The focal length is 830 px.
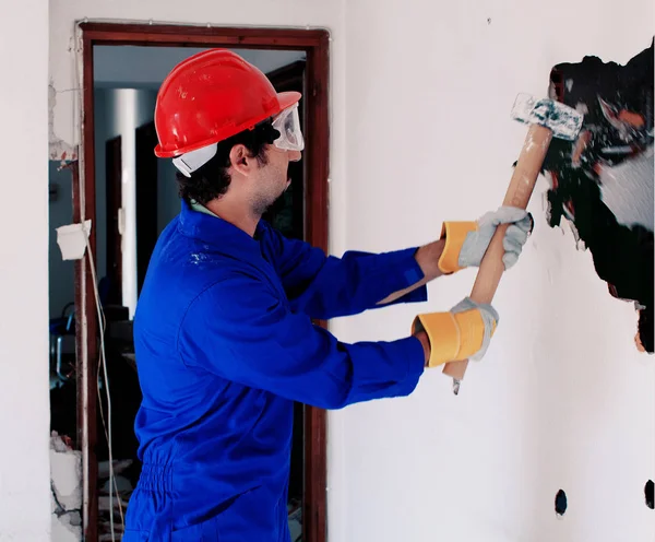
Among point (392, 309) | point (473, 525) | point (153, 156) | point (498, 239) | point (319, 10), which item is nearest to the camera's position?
point (498, 239)

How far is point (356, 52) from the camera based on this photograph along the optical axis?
3098mm

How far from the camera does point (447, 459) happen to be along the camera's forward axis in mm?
2291

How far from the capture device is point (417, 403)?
251 centimetres

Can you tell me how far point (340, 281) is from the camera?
6.75 feet

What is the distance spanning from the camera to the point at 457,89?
7.15ft

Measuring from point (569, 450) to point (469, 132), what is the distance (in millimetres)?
848

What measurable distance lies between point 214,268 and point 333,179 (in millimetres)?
1788

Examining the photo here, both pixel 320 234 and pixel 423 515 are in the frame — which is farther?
pixel 320 234

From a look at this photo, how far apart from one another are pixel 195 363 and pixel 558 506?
81 cm

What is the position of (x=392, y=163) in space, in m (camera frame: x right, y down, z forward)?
(0.21, -0.35, 2.70)

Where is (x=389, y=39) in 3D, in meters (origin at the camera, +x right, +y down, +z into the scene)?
(0.20, -0.75, 2.69)

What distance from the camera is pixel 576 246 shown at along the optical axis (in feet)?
5.32

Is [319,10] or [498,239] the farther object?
[319,10]

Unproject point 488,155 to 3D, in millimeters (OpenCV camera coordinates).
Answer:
(394, -282, 2027)

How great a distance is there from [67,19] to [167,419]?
76.1 inches

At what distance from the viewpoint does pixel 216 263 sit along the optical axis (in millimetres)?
1630

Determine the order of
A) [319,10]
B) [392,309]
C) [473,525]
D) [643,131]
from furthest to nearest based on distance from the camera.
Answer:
[319,10]
[392,309]
[473,525]
[643,131]

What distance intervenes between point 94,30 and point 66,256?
0.87 m

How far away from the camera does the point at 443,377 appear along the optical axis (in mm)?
2332

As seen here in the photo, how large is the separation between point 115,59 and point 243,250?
4.53 metres

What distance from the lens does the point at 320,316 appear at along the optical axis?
2109 mm
